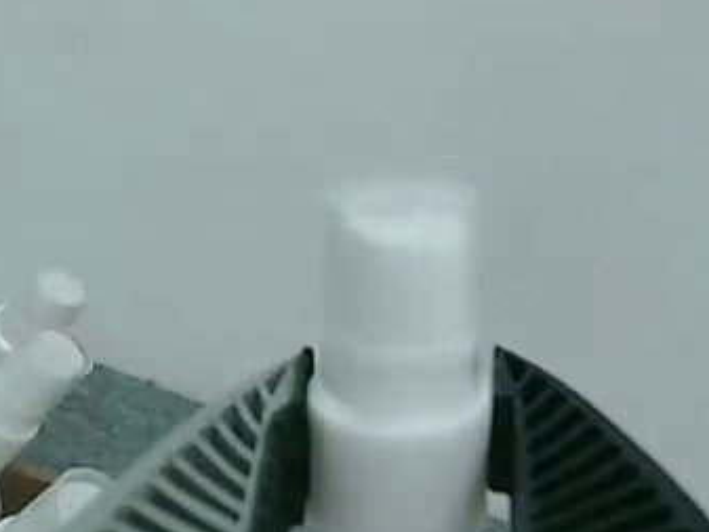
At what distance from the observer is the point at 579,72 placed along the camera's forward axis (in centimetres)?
56.1

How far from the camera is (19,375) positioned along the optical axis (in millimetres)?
271

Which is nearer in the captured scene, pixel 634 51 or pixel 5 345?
pixel 5 345

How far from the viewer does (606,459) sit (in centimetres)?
9.9

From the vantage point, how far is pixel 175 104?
0.547 meters

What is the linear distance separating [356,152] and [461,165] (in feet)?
0.218

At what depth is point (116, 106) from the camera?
542 millimetres

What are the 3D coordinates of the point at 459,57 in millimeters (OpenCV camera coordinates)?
(61, -122, 550)

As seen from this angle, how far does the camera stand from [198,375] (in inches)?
24.68

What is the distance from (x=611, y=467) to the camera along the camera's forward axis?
0.322 feet

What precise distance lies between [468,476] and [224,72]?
450 mm

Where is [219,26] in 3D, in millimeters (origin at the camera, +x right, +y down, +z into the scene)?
(-73, -131, 524)

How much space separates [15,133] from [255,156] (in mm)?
129

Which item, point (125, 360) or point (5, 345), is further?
point (125, 360)

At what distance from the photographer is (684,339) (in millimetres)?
664

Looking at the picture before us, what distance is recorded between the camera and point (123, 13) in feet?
1.689

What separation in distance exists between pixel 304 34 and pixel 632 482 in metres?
0.467

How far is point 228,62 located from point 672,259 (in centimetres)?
32.1

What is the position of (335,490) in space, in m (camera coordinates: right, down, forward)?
(-0.002, 0.029, 0.123)

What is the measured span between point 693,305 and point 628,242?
0.075 metres
